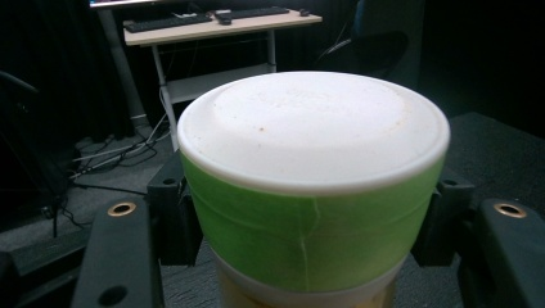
(1) The spot at column 405, row 60 nearer to the lens than the white lid at column 312, row 126? (Y/N)
Solution: N
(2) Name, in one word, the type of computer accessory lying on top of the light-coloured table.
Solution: Keyboard
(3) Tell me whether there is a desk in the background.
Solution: Yes, there is a desk in the background.
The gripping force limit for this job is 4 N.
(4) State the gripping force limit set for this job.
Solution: 4 N
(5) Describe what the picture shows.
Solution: A container with a white top and a green band sits between two black gripper fingers, with a light-topped table, keyboards and loose cables in a dark room behind it.
